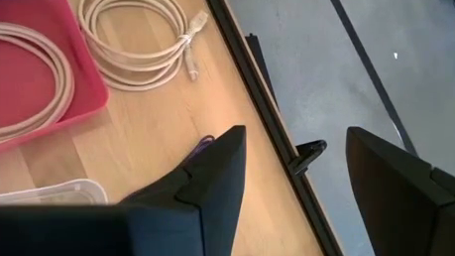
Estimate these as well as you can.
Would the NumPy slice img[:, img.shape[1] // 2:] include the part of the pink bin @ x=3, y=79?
no
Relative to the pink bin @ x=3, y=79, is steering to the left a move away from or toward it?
toward
